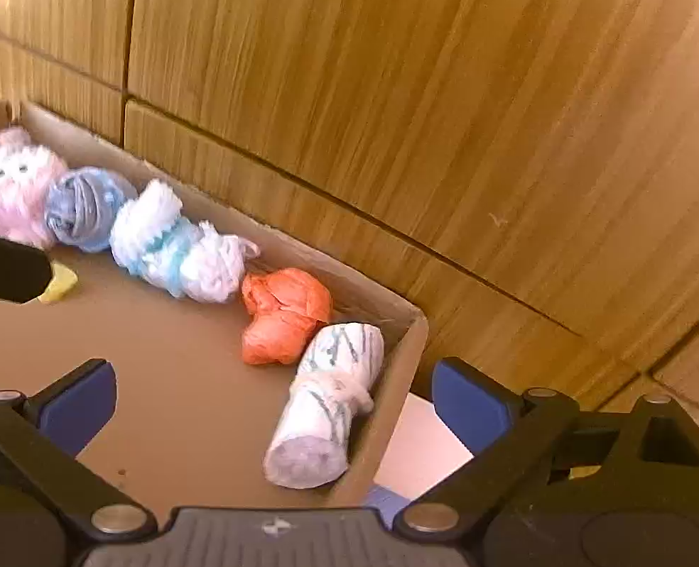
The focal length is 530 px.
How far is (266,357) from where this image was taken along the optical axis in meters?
0.274

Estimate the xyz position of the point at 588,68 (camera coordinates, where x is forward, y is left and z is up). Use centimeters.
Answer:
(17.7, -9.5, 8.0)

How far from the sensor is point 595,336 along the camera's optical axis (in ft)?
0.837

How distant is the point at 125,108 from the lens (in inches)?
11.08

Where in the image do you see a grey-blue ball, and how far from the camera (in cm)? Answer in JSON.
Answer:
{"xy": [82, 205], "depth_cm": 25.7}

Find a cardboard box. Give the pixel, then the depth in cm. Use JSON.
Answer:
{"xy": [165, 369], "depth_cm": 26.1}

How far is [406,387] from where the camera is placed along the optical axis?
25.1 cm

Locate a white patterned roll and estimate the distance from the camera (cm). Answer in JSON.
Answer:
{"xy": [326, 403], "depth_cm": 23.7}

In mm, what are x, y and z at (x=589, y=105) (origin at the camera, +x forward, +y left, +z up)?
(186, -98, 68)

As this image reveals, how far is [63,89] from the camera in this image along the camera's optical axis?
292 mm

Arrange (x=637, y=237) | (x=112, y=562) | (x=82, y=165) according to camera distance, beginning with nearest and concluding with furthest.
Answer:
(x=112, y=562)
(x=637, y=237)
(x=82, y=165)

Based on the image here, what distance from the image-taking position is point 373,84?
0.219m

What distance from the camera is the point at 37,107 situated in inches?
11.82

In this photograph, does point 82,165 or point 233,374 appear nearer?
point 233,374

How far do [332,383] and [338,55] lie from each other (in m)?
0.150

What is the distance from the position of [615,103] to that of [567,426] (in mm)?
155

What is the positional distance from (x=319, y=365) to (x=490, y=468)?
0.626ft

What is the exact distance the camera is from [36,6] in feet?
0.834

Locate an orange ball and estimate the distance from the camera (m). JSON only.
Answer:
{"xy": [280, 311], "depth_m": 0.275}

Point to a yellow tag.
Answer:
[59, 288]

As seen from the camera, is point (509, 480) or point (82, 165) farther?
point (82, 165)

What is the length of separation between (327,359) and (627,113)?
0.582 ft
